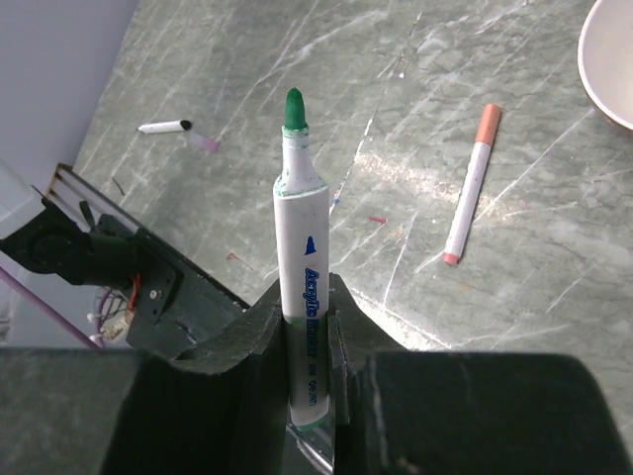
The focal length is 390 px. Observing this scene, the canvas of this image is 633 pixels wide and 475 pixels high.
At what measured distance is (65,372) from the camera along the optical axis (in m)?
0.033

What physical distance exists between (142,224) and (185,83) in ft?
0.635

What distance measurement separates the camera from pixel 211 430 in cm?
5.3

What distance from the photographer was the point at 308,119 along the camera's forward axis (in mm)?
389

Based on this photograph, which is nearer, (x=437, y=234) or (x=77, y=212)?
(x=437, y=234)

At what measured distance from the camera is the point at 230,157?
43.9cm

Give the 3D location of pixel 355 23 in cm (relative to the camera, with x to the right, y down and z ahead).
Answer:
(3.1, -20.8, 37.8)

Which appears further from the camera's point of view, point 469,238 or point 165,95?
point 165,95

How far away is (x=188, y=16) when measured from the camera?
1.753 ft

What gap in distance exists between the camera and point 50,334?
0.582 metres

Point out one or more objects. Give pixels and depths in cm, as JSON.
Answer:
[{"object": "pinkish cap", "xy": [210, 145], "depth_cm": 46.0}, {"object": "green-nibbed pen", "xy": [299, 212], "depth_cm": 9.0}]

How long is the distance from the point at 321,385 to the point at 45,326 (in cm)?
65.3

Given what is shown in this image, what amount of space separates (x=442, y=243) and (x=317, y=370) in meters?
0.211

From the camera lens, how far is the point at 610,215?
245 mm

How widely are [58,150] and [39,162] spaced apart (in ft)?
0.115

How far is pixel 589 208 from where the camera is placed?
25.2 cm

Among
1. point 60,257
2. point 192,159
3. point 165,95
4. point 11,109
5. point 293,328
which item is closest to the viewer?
point 293,328

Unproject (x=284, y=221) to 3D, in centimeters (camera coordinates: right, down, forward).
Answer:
(-0.9, -0.3, 9.1)
